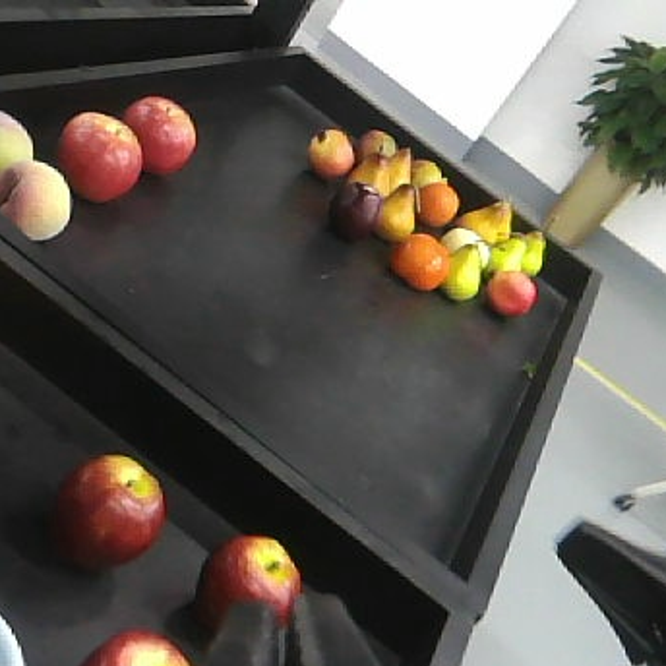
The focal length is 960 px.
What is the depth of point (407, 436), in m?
1.111
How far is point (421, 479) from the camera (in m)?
1.053
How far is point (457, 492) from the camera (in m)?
1.075
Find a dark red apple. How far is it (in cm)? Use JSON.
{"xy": [97, 146], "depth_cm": 106.0}
